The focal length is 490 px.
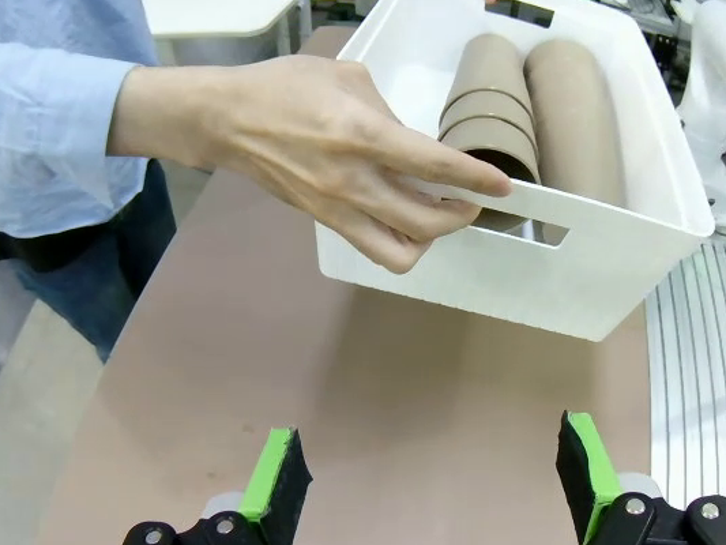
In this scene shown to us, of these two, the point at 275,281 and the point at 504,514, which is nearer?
the point at 504,514

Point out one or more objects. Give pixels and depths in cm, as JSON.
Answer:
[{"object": "basket floor", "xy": [440, 72], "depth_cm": 50.3}]

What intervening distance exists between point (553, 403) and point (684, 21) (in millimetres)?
1708

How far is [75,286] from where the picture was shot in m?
0.71

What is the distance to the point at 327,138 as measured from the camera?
205mm

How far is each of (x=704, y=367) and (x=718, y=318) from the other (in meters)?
0.11

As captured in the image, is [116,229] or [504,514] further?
[116,229]

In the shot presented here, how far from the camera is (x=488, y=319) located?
533mm

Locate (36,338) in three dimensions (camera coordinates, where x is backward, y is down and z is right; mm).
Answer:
(-1641, 249, -1293)

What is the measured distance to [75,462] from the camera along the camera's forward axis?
0.44m

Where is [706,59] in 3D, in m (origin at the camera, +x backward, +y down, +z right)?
(-0.622, -0.359, 0.562)

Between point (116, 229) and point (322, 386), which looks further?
point (116, 229)

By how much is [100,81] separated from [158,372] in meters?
0.35

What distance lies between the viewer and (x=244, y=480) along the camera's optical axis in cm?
43.2

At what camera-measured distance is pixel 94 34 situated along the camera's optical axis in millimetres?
438

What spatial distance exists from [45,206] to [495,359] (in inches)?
22.66

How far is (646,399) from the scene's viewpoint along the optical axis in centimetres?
46.4

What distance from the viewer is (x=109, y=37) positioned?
45.9cm
